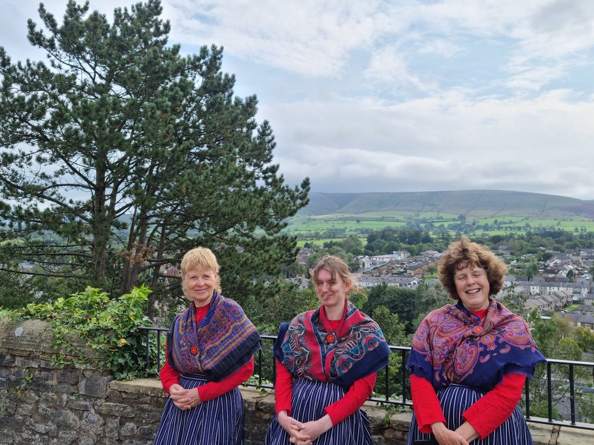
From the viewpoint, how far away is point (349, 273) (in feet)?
8.68

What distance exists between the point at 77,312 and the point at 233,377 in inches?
66.8

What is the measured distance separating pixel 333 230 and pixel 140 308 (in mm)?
54035

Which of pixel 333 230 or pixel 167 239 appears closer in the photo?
pixel 167 239

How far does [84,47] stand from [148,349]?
12956mm

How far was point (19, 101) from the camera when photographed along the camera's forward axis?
12.5 metres

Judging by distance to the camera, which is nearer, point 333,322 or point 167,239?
point 333,322

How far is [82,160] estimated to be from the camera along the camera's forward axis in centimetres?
1359

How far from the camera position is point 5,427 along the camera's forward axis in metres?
3.79

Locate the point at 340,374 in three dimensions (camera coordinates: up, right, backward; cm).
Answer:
(-73, 21, -252)

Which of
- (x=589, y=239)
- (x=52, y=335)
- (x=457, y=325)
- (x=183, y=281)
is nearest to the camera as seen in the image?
(x=457, y=325)

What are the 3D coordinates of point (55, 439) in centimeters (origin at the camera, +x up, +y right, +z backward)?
(-154, -171, -363)

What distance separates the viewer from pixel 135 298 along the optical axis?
3.92 meters

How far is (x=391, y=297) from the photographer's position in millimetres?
31534

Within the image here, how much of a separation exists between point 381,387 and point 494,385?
7.82 feet

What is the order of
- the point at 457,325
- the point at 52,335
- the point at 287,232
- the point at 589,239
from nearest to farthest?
the point at 457,325
the point at 52,335
the point at 287,232
the point at 589,239

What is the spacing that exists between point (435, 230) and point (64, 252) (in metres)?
43.2

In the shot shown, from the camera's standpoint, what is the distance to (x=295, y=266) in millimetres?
16170

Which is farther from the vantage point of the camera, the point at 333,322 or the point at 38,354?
the point at 38,354

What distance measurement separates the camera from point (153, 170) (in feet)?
46.0

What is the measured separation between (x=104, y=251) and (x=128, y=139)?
3.09m

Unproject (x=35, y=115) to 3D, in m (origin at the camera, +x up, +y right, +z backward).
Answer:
(2.64, -6.43, -12.64)

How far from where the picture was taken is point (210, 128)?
584 inches
